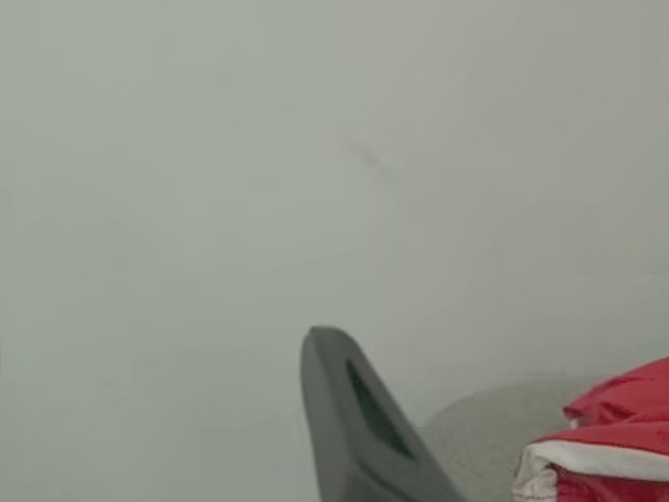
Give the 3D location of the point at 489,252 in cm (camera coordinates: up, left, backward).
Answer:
(-0.2, -10.8, -61.0)

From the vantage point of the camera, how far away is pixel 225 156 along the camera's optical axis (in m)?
0.573

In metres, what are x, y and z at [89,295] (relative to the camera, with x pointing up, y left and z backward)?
(-0.035, 0.198, -0.607)

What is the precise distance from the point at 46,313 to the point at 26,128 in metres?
0.155

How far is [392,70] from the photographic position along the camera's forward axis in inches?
21.98

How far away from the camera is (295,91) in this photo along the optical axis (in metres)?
0.559

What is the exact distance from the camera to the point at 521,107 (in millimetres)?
572

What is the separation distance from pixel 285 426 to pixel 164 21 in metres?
0.340

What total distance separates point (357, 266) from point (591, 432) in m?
0.300

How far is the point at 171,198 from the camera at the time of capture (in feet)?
1.907

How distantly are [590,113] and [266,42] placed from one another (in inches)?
8.74

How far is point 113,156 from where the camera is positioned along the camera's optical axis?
0.567m

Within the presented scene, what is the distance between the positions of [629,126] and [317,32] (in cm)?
21.9

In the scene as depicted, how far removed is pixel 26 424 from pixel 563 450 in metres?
0.489

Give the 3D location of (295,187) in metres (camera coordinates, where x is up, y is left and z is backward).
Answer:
(0.047, 0.031, -0.584)

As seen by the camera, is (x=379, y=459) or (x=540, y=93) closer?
(x=379, y=459)

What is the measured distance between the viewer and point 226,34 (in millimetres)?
542

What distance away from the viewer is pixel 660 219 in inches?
23.89

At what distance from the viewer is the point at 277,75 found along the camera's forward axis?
1.817ft

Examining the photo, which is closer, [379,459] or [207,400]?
[379,459]
